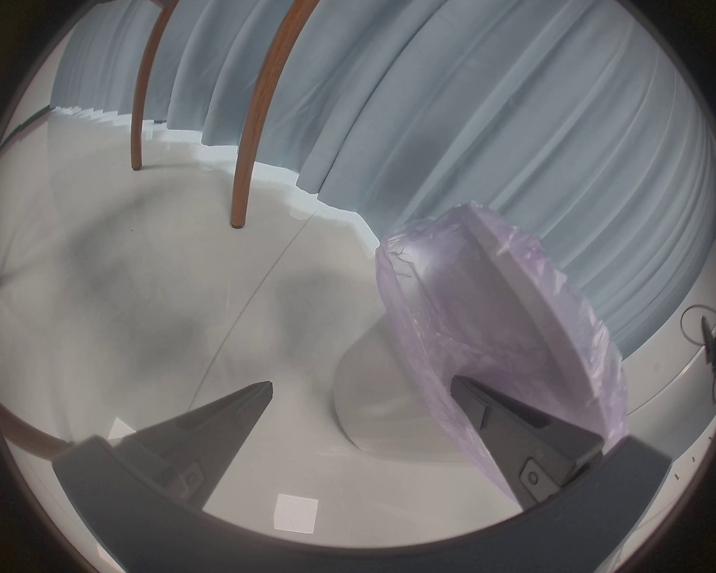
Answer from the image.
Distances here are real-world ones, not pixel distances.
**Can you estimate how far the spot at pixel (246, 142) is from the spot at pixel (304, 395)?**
13.8 in

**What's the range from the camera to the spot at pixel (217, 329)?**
8.1 in

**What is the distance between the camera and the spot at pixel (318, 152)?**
15.1 in

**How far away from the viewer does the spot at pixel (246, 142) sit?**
8.2 in

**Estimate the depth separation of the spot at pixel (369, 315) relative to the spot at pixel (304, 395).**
5.7 in

